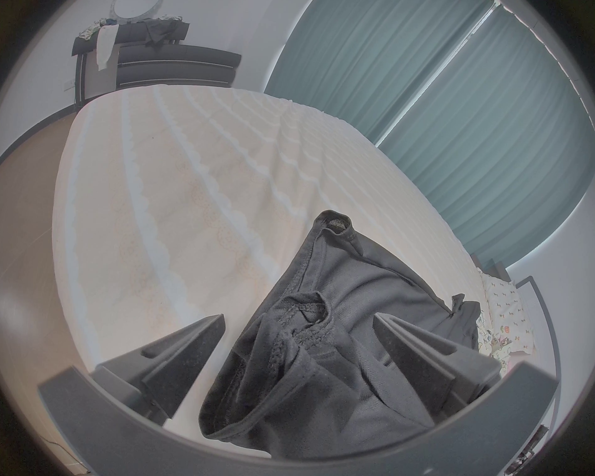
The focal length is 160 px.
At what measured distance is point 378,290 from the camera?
0.613ft

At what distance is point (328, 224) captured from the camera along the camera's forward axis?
202 millimetres

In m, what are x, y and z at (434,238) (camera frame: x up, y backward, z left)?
(-0.003, -0.490, -0.509)

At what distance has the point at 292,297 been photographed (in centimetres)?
12.7

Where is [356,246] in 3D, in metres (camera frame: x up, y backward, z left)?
(-0.010, -0.190, -0.071)

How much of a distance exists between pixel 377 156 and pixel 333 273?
34.39 inches

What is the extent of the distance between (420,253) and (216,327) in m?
0.43

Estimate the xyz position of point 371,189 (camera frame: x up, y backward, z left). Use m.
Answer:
(0.128, -0.393, -0.194)

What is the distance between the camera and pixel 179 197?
13.8 centimetres

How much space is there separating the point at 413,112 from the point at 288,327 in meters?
1.71

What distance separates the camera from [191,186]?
0.500 ft

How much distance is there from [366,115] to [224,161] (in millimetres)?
1613

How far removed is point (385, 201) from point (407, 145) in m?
1.25

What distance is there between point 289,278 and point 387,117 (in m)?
1.67

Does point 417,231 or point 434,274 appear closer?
point 434,274

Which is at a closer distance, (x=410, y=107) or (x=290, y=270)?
(x=290, y=270)

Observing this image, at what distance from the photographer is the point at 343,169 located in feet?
1.22

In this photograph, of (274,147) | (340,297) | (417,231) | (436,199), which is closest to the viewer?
(340,297)

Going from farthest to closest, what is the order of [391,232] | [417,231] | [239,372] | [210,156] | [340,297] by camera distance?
[417,231] → [391,232] → [210,156] → [340,297] → [239,372]

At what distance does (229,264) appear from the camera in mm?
130

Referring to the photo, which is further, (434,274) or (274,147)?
(434,274)

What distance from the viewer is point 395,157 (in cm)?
123.9

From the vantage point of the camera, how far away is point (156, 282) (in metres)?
0.09
